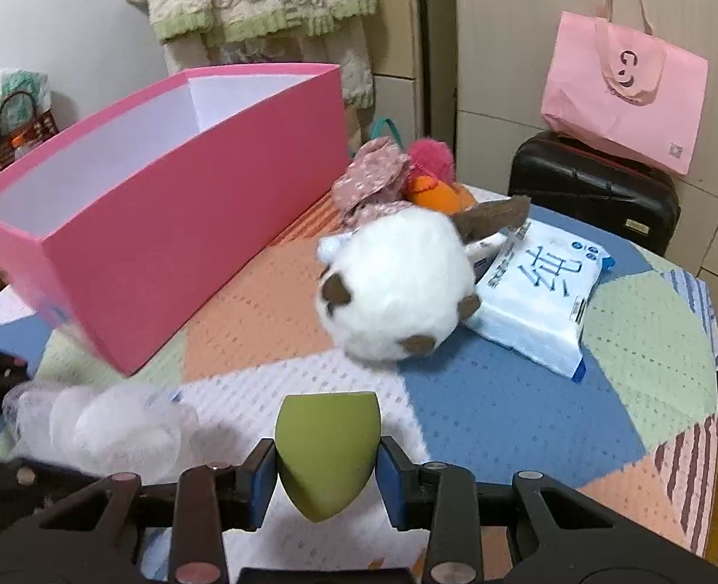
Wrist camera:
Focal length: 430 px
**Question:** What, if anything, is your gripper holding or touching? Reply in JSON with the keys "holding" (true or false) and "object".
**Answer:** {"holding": true, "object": "green object with a flat top and a rounded, tapering bottom"}

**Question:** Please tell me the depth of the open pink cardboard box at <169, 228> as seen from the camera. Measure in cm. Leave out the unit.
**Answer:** 23.6

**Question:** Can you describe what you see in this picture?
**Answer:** Your gripper is over a surface covered with a patchwork-patterned cloth, with an open box, a fluffy plush toy, a soft packet and other small items on it, and a bag and a dark case in the background.

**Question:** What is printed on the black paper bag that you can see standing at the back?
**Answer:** The bag at the back is pink, not black, and it has a dark logo printed on it.

